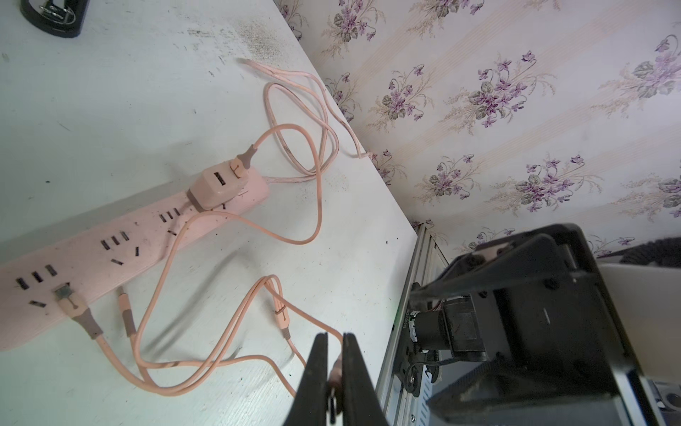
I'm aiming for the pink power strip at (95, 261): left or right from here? For the pink power strip at (95, 261), it's left.
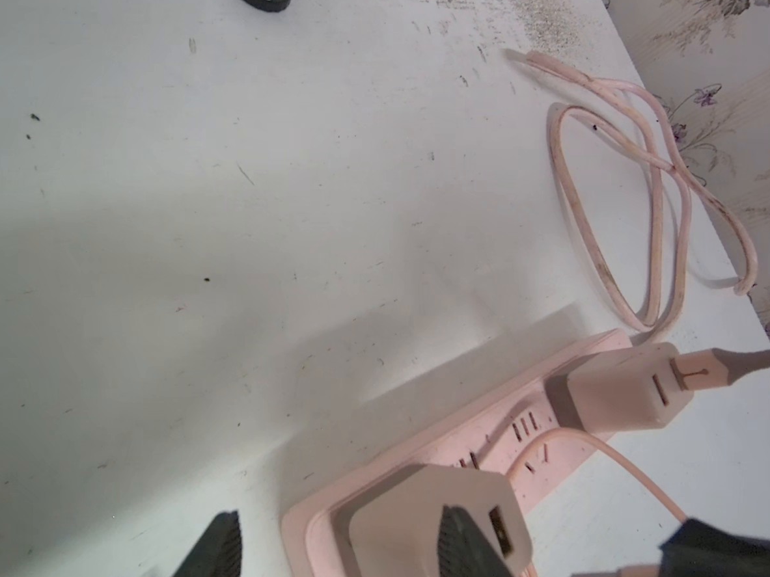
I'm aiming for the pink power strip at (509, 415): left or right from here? For the pink power strip at (509, 415), it's right.
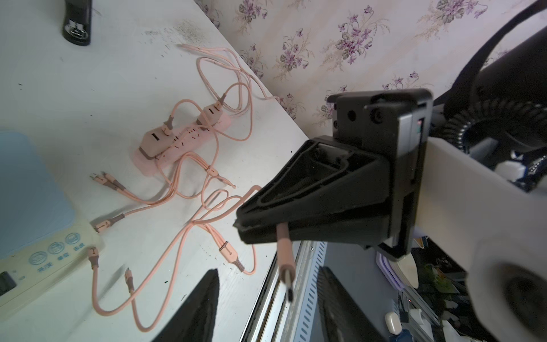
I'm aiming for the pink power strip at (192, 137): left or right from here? For the pink power strip at (192, 137), it's left.
